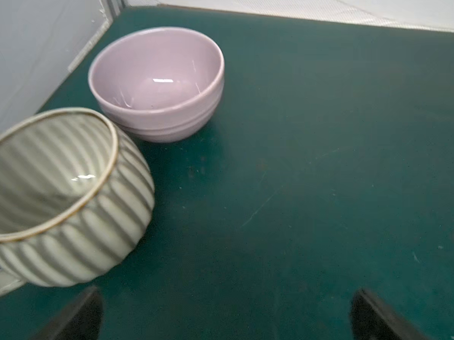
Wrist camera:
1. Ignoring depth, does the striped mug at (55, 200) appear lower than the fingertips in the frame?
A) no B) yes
A) no
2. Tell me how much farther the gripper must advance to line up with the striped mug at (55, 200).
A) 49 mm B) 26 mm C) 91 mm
C) 91 mm
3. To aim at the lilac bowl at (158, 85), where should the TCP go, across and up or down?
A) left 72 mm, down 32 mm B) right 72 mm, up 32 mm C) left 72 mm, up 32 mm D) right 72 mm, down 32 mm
C) left 72 mm, up 32 mm
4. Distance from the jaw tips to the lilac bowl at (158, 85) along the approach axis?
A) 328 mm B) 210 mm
B) 210 mm
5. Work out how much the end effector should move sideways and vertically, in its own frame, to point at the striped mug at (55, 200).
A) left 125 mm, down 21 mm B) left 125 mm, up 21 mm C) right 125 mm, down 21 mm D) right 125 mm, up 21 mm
A) left 125 mm, down 21 mm
